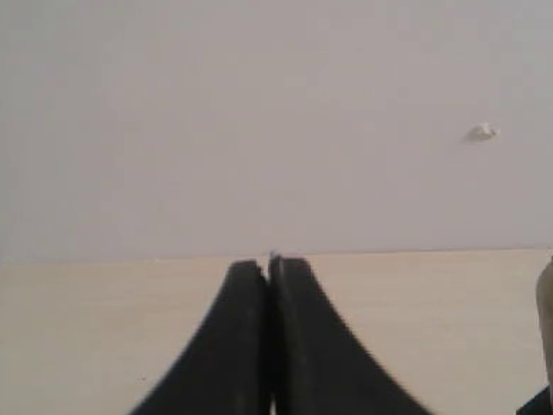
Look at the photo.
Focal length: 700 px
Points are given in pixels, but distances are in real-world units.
How long would a straight line from the point at x=218, y=146 to the point at x=211, y=103 be?
0.045 metres
How long would a straight line from the point at x=308, y=258 to the point at x=254, y=220 be?
0.070 metres
How long would a straight line from the point at x=422, y=246 to the point at x=522, y=237 be?
0.098 metres
What depth would a depth sensor at the camera report for the point at x=218, y=146?
0.696 metres
Can you tell how far the point at x=308, y=258 is from the camera?
0.744 metres
Quick one: depth of the point at x=422, y=246?
0.738 metres
Estimate the distance between the camera and the point at x=254, y=220.
0.733 metres
